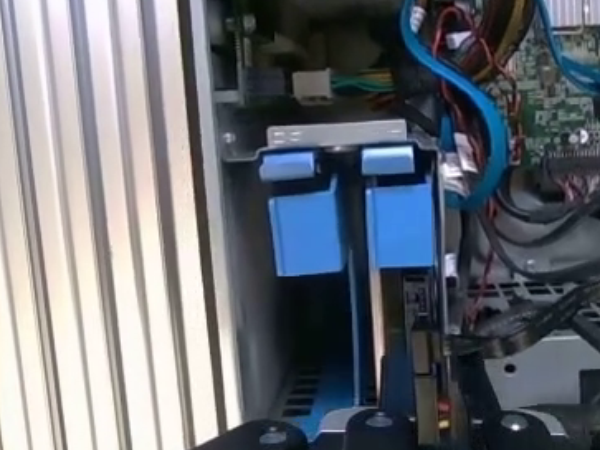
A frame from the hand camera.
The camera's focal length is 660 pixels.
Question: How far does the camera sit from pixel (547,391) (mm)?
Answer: 266 millimetres

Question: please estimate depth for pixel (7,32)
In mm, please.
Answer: 370 millimetres

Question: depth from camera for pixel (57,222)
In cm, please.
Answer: 38.6 centimetres

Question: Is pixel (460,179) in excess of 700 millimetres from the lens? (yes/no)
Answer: no

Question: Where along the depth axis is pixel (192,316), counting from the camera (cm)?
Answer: 38.6 centimetres

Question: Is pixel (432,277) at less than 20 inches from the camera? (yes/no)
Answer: yes

